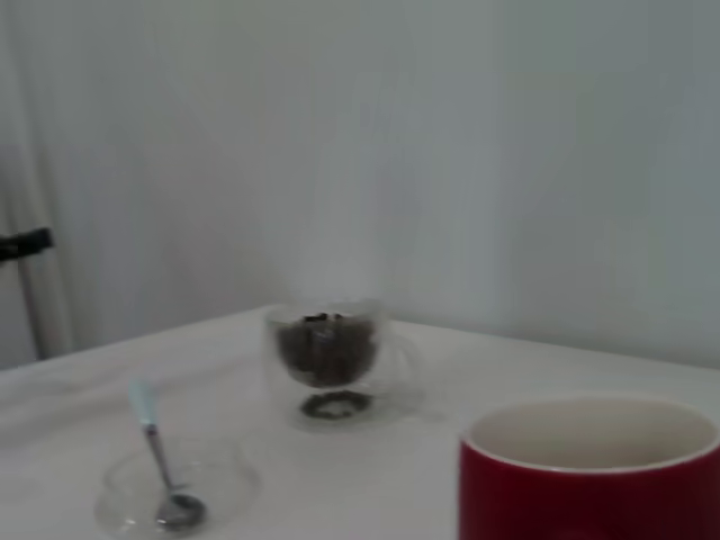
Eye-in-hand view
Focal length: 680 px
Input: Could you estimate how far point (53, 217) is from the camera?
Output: Point (53, 217) sits 1.439 meters from the camera.
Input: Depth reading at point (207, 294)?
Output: From the viewpoint of this photo, point (207, 294) is 1.059 meters away.
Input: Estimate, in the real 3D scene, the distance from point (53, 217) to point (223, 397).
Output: Point (53, 217) and point (223, 397) sit about 1.052 meters from each other.
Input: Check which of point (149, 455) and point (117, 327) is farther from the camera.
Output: Comparing point (117, 327) and point (149, 455), the more distant object is point (117, 327).
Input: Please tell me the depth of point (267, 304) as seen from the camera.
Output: Point (267, 304) is at a depth of 0.944 meters.
